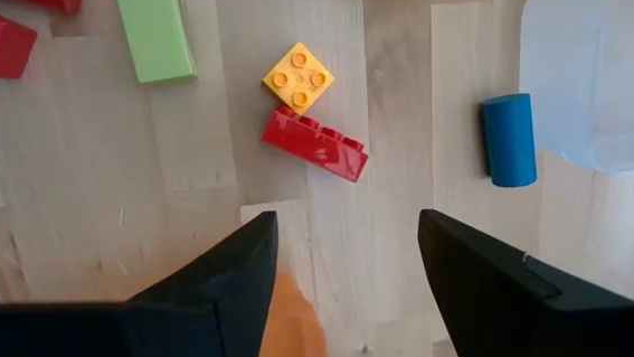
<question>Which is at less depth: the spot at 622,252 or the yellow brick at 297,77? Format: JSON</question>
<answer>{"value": "yellow brick at 297,77"}</answer>
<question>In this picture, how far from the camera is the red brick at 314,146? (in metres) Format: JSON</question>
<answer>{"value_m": 0.218}</answer>
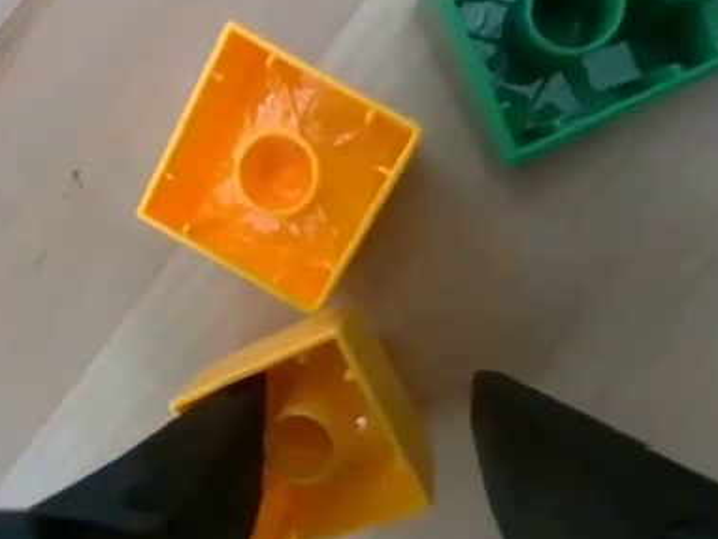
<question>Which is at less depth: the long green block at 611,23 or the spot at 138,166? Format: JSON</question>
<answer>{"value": "long green block at 611,23"}</answer>
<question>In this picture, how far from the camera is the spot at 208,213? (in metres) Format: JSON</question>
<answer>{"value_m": 0.092}</answer>
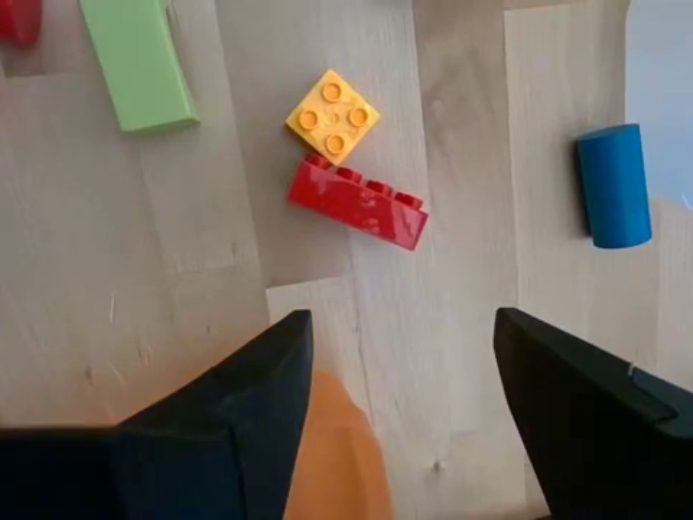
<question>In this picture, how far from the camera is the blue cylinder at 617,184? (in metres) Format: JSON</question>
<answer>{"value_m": 0.237}</answer>
